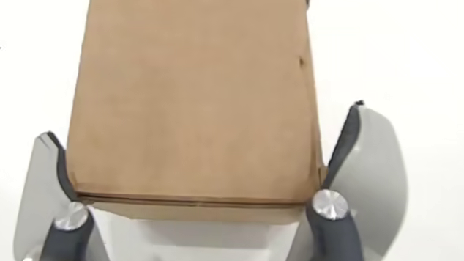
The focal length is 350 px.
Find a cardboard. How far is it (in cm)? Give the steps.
Location: (195, 102)
Edge pixels: (73, 109), (314, 97)
Apparent size = √((314 − 73)² + (109 − 97)²) = 241 px
Physical size ≈ 7.8 cm
Depth = focal length × physical size ÷ apparent size = 350 × 7.8 ÷ 241 = 11.3 cm
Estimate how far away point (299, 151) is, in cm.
10.3
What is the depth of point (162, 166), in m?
0.104
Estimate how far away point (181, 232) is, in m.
0.183
